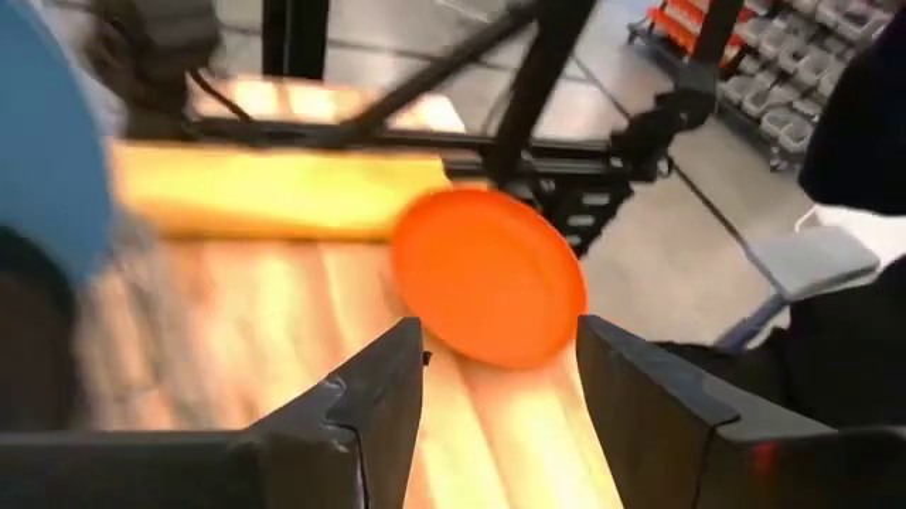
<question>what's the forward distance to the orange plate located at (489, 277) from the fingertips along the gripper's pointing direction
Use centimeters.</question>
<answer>30.5 cm ahead.</answer>
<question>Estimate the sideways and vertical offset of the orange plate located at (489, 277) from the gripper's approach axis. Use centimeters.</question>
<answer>Shift 1.9 cm to the right and 10.9 cm down.</answer>
